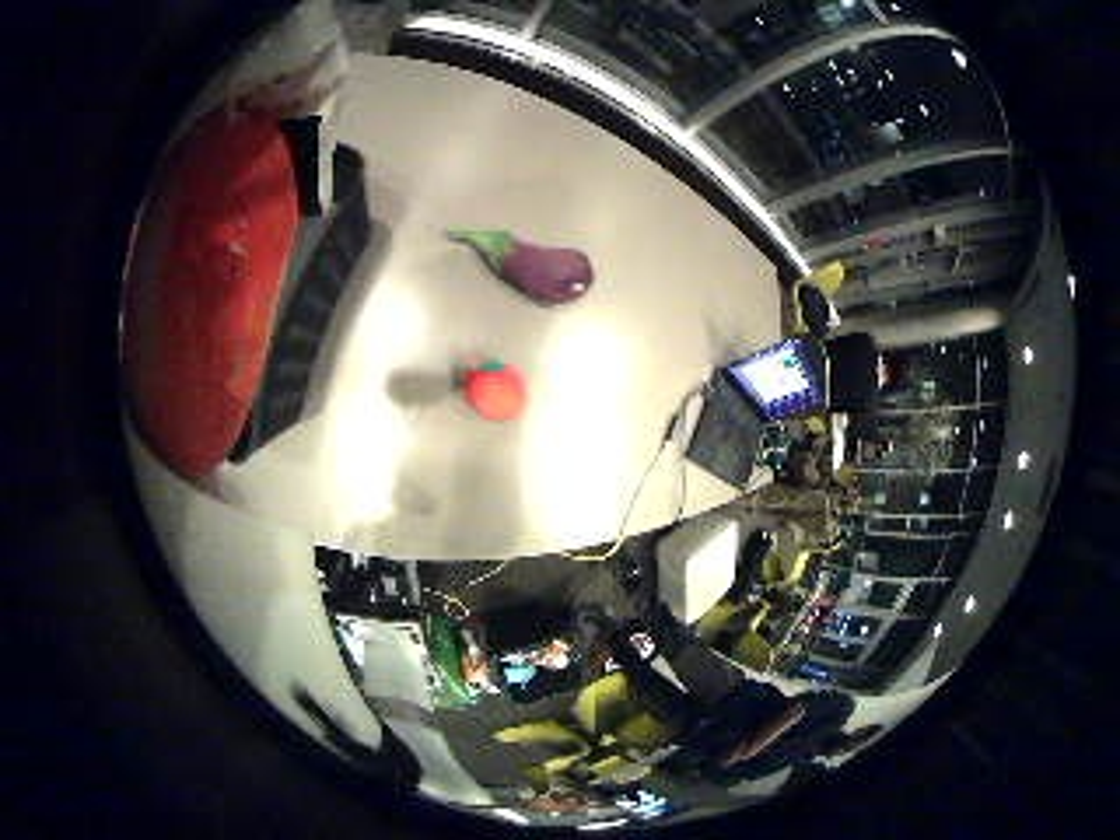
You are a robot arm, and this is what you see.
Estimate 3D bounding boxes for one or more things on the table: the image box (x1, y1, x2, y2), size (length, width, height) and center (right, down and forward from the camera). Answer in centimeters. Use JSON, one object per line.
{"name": "purple eggplant", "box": [448, 231, 595, 304], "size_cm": [21.3, 8.2, 7.7], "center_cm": [-7.2, -21.7, 33.9]}

